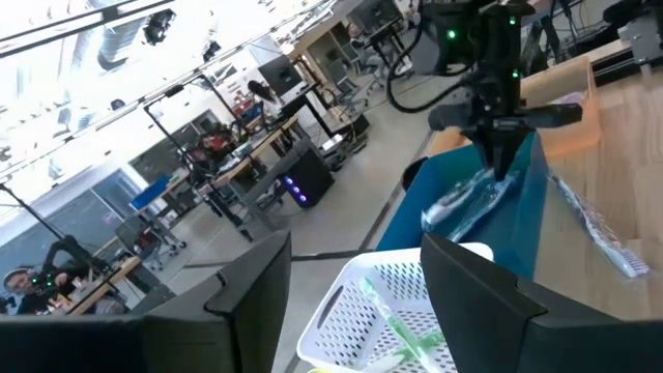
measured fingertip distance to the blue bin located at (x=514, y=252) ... 28.3cm
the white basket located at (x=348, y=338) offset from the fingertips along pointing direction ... 22.4cm
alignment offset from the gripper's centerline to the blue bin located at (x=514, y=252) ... right by 16.9cm, down by 11.7cm
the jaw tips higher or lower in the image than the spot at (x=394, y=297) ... higher
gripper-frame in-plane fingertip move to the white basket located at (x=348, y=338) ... right by 0.7cm, down by 25.4cm
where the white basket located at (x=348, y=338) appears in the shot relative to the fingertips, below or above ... below
